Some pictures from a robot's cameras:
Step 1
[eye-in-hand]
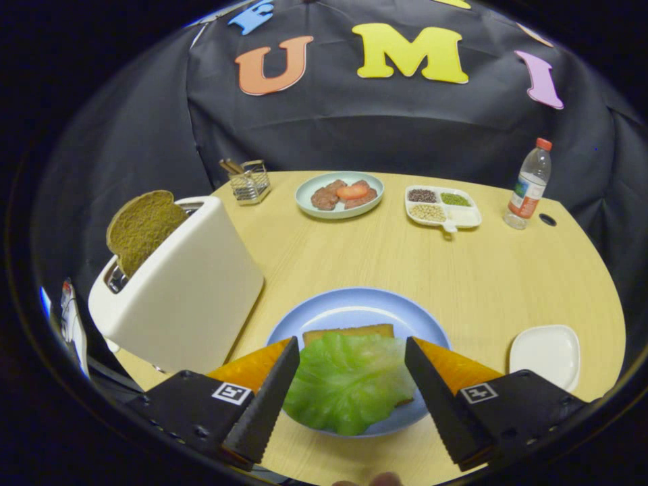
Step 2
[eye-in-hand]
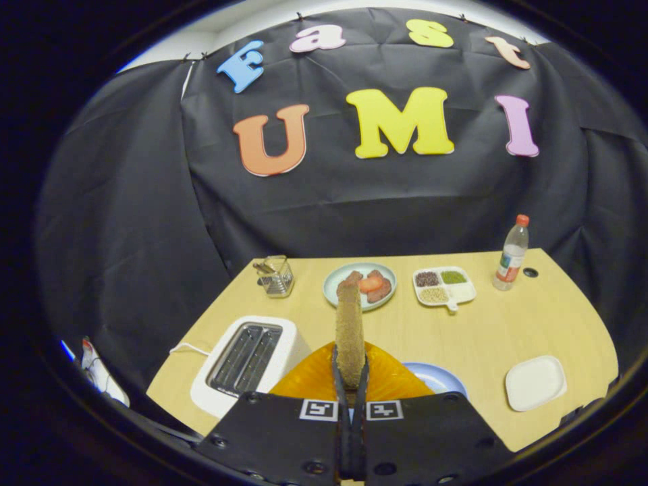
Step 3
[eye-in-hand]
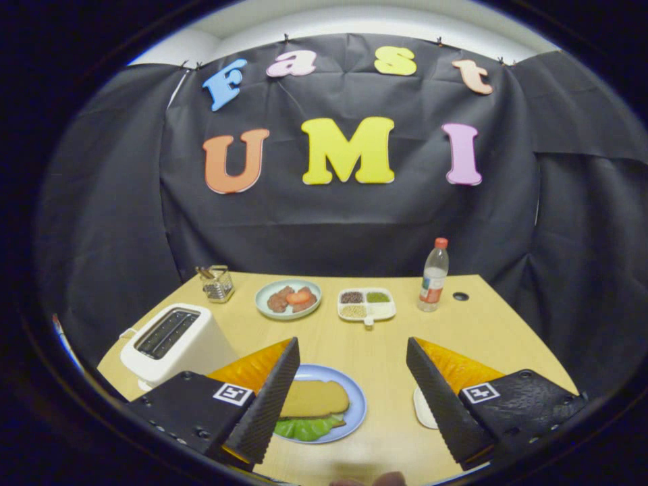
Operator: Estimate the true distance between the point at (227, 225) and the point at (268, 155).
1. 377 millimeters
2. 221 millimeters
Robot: 1. 377 millimeters
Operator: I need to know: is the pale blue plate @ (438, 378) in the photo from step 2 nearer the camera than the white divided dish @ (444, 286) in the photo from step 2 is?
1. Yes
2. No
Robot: 1. Yes
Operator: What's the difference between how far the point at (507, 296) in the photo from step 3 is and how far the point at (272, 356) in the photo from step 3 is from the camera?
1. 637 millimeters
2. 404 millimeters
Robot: 1. 637 millimeters
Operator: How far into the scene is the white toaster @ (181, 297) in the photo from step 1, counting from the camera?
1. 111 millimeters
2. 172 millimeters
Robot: 2. 172 millimeters
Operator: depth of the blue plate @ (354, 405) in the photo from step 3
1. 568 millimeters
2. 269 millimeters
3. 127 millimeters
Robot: 2. 269 millimeters
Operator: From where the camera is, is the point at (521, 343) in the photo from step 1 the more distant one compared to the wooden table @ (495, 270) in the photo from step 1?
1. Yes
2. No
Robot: 2. No
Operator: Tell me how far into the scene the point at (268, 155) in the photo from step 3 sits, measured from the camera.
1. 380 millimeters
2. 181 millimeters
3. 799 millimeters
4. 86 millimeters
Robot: 3. 799 millimeters
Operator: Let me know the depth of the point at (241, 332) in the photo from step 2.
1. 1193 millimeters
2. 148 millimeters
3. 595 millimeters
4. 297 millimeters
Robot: 4. 297 millimeters
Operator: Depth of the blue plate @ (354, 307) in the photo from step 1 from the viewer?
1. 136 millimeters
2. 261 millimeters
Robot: 2. 261 millimeters
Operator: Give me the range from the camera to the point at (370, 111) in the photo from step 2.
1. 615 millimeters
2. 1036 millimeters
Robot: 1. 615 millimeters
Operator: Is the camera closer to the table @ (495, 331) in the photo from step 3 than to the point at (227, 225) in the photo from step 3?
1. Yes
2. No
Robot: 1. Yes
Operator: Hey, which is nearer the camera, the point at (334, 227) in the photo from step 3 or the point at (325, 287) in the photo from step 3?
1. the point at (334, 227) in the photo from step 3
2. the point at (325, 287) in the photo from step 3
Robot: 2. the point at (325, 287) in the photo from step 3
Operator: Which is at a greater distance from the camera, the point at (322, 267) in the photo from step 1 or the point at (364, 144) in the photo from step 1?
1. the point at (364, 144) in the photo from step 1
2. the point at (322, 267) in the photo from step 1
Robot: 1. the point at (364, 144) in the photo from step 1
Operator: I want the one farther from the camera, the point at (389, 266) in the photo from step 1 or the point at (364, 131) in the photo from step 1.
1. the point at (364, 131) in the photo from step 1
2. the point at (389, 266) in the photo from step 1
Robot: 1. the point at (364, 131) in the photo from step 1
